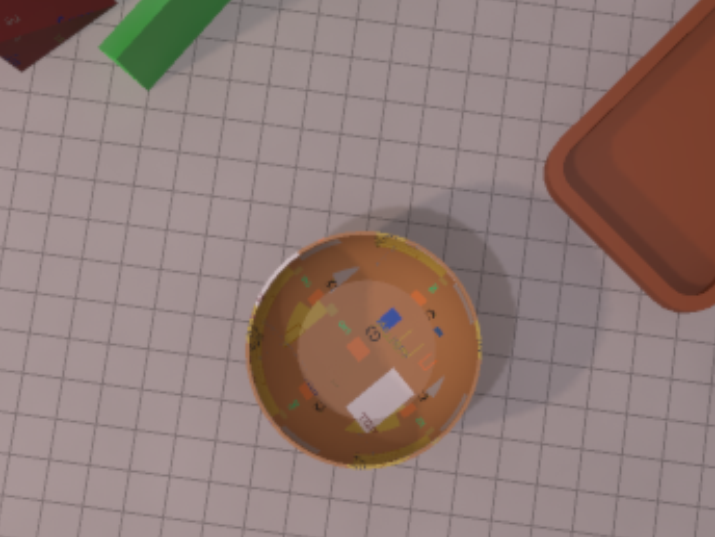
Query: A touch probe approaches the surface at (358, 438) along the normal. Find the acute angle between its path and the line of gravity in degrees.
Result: approximately 55°
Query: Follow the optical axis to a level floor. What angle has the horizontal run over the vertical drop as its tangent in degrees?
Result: approximately 4°
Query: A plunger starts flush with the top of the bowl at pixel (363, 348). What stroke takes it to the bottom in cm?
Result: approximately 4.3 centimeters
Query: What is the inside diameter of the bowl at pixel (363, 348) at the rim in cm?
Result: approximately 10.1 centimeters
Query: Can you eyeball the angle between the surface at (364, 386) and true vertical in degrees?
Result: approximately 90°
